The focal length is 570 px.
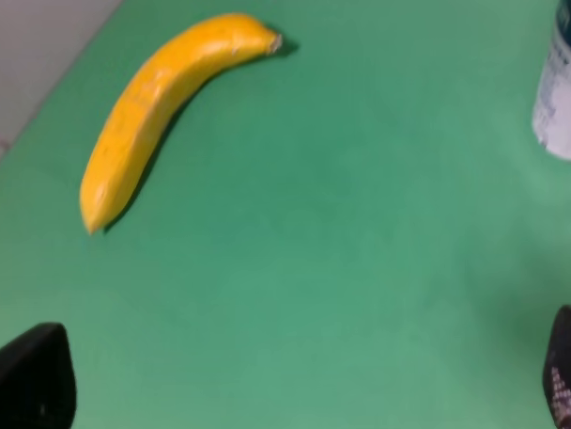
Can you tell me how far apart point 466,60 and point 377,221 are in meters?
0.122

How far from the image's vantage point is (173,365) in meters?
0.373

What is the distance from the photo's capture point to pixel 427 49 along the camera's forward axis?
389 mm

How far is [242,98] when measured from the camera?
424 millimetres

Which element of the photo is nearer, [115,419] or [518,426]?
[518,426]

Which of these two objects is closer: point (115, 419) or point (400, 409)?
point (400, 409)

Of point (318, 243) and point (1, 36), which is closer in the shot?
point (318, 243)

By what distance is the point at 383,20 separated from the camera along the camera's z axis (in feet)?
1.335

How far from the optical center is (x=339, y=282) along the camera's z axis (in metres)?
0.356

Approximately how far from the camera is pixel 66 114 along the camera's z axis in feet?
1.553

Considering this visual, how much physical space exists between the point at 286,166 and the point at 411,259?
0.107 m

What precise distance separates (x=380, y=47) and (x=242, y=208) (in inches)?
5.81

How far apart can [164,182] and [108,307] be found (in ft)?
0.320

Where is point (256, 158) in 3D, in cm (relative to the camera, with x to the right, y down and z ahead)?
(-2.0, -4.0, 40.3)

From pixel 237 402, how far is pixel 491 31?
0.288 metres

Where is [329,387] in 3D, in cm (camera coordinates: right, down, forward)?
(2.6, 10.1, 33.8)

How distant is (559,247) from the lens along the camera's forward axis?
1.063 feet

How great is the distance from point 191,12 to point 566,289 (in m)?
0.342

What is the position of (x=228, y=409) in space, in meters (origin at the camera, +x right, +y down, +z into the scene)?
(-0.035, 0.120, 0.353)

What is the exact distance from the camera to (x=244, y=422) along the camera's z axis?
0.347m

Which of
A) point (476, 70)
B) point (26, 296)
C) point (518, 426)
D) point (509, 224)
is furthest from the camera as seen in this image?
point (26, 296)

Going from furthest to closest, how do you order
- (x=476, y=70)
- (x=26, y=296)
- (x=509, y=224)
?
(x=26, y=296)
(x=476, y=70)
(x=509, y=224)

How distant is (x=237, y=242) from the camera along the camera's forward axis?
1.271 feet
